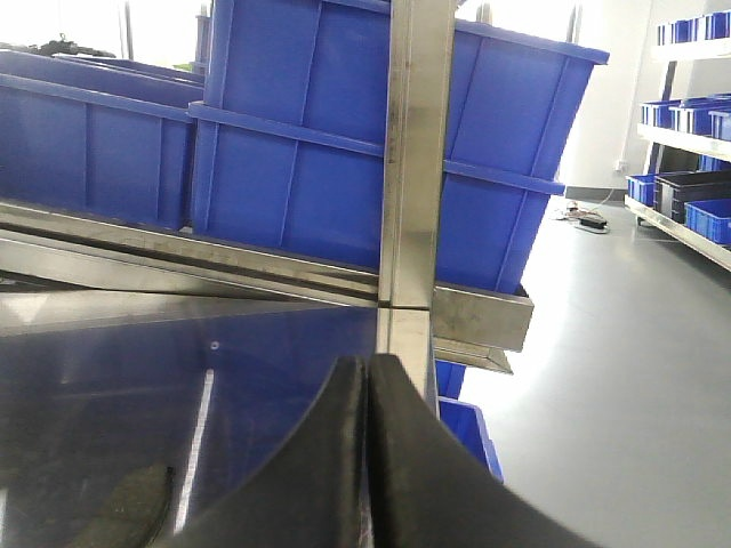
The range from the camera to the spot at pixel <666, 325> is 280.7 centimeters.
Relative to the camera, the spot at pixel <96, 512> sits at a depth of 33.2 centimeters.
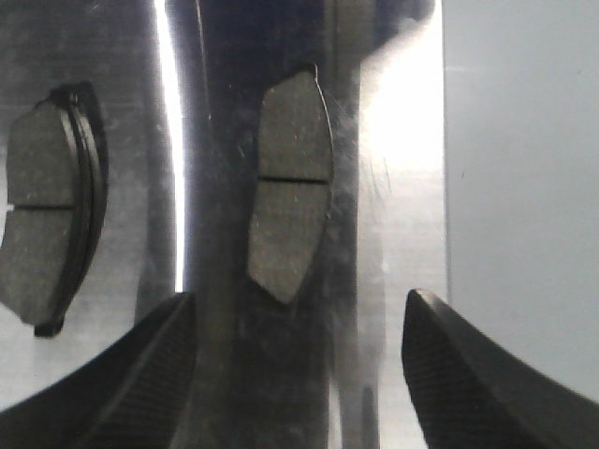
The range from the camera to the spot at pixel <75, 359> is 22.1 centimeters.
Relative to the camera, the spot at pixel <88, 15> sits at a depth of 22.7 centimeters.
